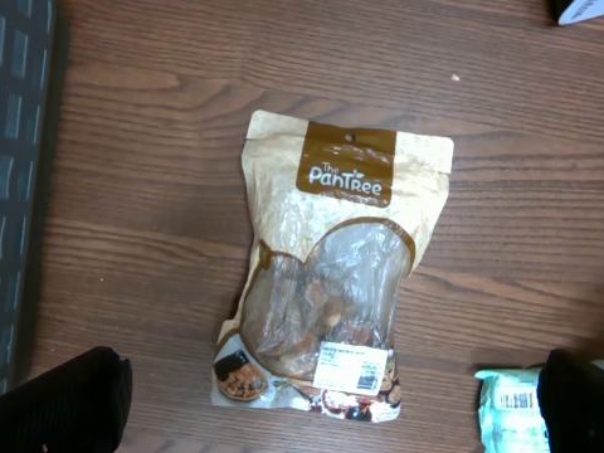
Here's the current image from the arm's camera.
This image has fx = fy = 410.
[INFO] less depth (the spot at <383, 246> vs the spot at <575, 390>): spot at <575, 390>
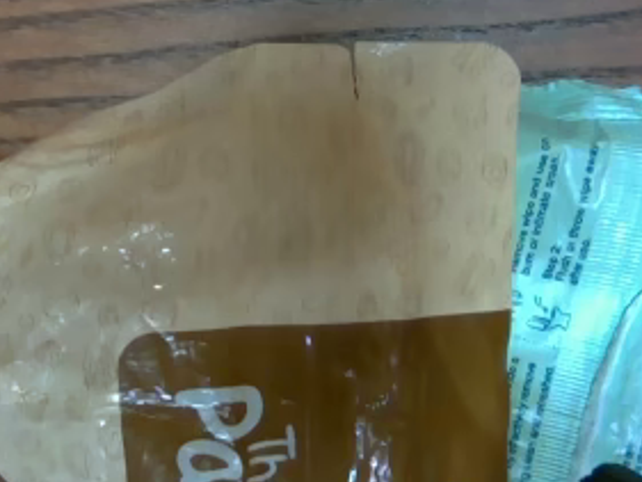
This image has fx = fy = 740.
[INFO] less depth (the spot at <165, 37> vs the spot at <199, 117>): spot at <199, 117>
